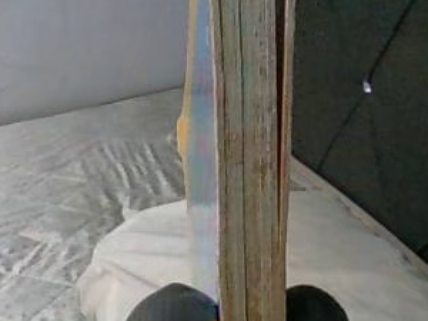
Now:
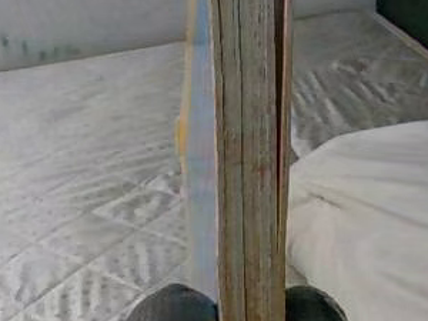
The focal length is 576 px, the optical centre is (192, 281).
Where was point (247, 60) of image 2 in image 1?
moved
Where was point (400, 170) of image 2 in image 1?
[177, 244]
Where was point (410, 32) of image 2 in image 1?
hidden
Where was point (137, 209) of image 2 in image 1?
out of view
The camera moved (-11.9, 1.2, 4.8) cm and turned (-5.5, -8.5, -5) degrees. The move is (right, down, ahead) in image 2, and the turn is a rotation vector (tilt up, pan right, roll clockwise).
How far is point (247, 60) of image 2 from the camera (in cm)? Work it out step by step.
Match in image 1: it moved, so can't triangulate
Depth ≈ 7.4 cm
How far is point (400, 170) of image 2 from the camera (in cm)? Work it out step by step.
Match in image 1: (177, 244)
Lens distortion: small
Corrected for the turn = (177, 244) rotated by (5.5, 8.5, 5) degrees = (269, 190)
Parallax in x = 269 - 400 = -131 px
Pixels from centre = 269 - 192 = 77 px
Depth = (focal length * move right - pixels from centre * move ahead) / parallax = (576 * (-11.9) - 77 * 4.8) / (-131) = (-6854.4 - 369.6) / (-131) = -7224 / (-131) = 55.1 cm
